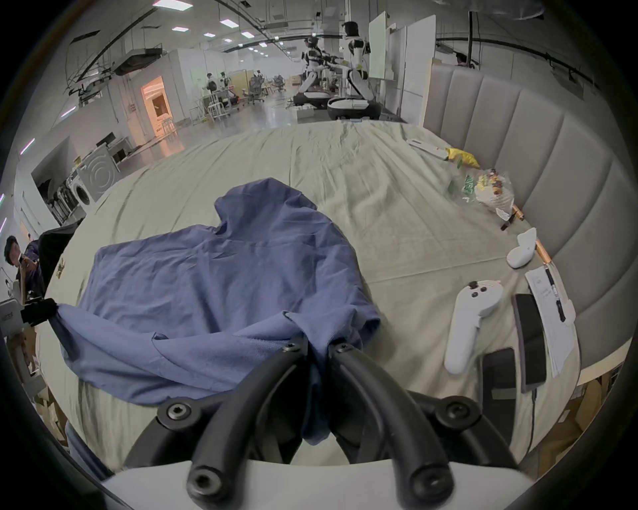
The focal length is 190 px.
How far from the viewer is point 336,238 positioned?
10.50 inches

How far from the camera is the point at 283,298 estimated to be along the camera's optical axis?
22.2cm

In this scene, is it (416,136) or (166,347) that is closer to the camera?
(166,347)

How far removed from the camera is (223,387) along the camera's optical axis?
141 mm

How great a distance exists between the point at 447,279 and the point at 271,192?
0.319 metres

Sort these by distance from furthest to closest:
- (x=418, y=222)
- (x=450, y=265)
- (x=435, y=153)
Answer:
(x=435, y=153), (x=418, y=222), (x=450, y=265)

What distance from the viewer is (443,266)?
0.241 metres

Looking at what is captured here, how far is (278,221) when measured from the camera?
29.5 centimetres

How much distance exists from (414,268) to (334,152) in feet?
1.280

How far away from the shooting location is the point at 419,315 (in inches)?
8.01

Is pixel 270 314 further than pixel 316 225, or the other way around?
pixel 316 225

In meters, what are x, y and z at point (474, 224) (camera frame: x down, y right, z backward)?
(-0.062, 0.310, -0.291)

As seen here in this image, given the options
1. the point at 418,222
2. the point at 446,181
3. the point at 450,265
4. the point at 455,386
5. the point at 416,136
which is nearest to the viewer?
the point at 455,386

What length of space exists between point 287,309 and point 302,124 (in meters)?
0.792

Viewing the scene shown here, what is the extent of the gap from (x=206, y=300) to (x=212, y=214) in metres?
0.188

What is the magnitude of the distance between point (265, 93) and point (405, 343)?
6.956 metres

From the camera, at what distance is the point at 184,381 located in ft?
0.464

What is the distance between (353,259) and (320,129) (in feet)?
2.016

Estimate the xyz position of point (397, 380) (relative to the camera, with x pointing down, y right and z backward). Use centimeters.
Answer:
(13.3, 8.3, -16.1)

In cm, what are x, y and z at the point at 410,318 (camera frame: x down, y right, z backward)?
(7.6, 11.0, -20.2)

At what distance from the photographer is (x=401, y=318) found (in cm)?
20.4

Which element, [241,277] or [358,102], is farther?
[358,102]

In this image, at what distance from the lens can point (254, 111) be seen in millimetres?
3533
